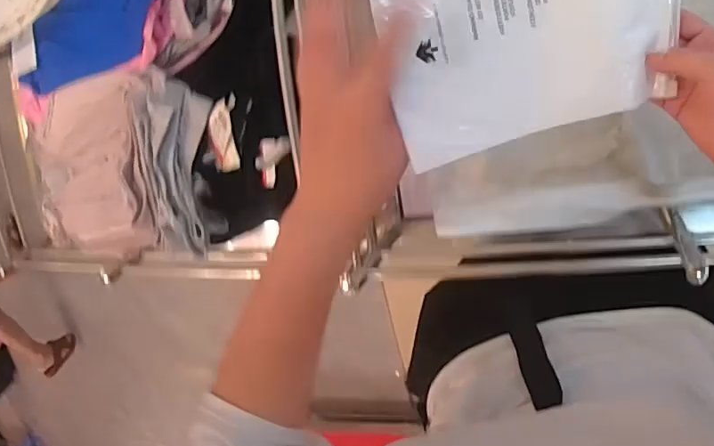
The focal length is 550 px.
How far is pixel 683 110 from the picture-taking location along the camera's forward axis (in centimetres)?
37.4

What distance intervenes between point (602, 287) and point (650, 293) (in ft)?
0.185

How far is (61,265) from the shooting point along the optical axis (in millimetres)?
847

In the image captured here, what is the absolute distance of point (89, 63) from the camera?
0.729 m

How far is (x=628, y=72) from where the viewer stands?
0.359 metres

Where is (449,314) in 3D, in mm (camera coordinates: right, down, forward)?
(119, 121, 713)

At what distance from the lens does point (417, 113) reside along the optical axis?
35.9 cm

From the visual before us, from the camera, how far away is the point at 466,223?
2.211 feet

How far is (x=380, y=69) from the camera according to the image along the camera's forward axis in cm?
34.5

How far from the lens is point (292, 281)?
0.388 meters

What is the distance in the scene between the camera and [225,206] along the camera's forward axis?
2.277ft

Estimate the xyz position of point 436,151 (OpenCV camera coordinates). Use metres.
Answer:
(0.054, -0.049, 0.369)

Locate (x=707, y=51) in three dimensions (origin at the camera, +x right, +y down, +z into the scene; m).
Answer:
(0.260, -0.133, 0.338)
